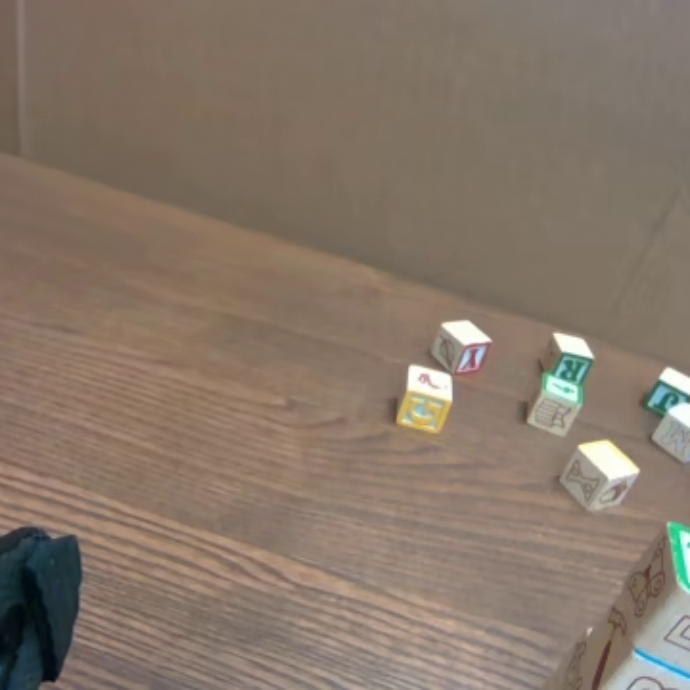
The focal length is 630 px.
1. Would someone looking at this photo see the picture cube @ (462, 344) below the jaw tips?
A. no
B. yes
A. no
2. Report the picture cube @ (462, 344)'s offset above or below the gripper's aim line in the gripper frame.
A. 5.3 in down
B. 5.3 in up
A. 5.3 in down
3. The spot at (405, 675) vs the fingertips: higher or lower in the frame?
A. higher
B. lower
B. lower
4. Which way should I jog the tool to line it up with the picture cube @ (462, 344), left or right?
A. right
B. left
A. right
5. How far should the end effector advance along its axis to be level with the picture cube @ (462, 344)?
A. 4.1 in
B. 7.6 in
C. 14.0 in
C. 14.0 in
